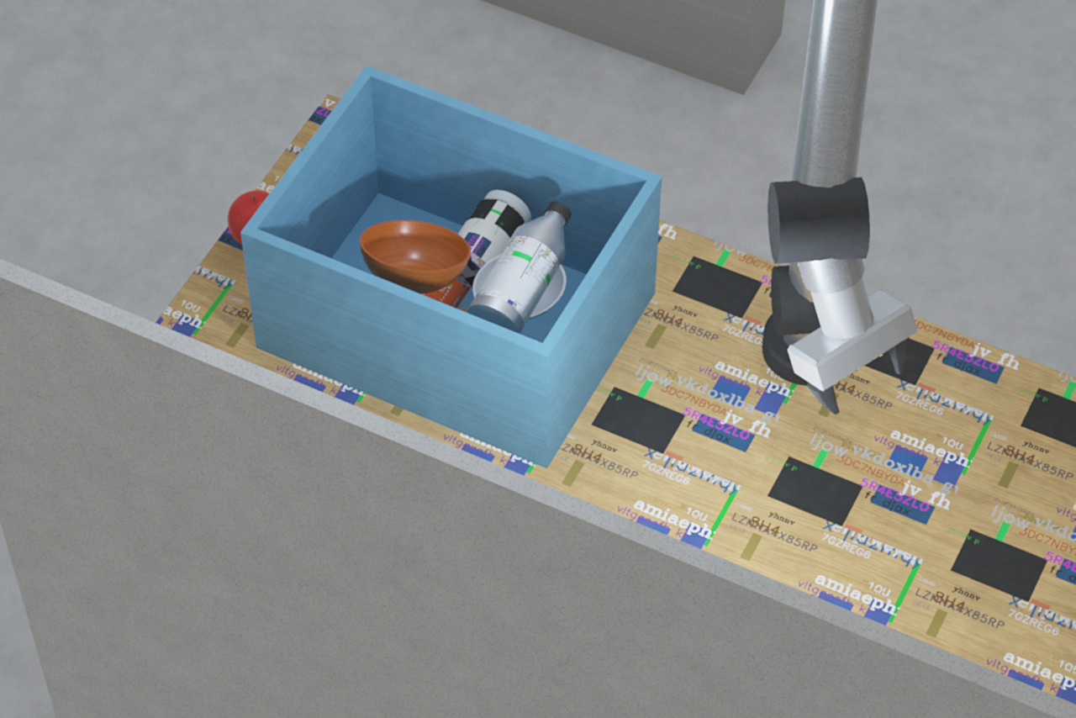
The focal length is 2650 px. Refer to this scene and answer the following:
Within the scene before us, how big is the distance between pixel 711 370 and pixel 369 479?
71.8 cm

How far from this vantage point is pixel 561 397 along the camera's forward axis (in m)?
3.088

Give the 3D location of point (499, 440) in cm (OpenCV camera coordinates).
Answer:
(-4.5, 9.7, 315.1)

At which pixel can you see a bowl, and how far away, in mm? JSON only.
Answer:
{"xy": [414, 254], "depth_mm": 3208}

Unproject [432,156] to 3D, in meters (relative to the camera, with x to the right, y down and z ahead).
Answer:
(-0.131, -0.251, 3.296)

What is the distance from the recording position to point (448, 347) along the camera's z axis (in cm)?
305.5

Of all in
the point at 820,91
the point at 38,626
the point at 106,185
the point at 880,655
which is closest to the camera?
the point at 880,655

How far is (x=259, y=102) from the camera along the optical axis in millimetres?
4622

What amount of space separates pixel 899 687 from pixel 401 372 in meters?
0.891

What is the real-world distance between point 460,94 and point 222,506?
1.923 m

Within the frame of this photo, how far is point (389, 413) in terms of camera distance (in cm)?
319.7

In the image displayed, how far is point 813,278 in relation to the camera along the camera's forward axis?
8.932 feet

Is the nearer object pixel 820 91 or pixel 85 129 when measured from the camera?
pixel 820 91

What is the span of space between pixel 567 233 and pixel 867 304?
0.615 metres

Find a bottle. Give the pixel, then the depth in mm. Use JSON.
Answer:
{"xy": [523, 271], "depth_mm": 3082}

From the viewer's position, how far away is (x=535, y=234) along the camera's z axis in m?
3.109

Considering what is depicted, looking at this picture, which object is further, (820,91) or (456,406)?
(456,406)

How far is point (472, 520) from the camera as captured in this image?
2.602 meters

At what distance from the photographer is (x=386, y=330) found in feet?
10.141
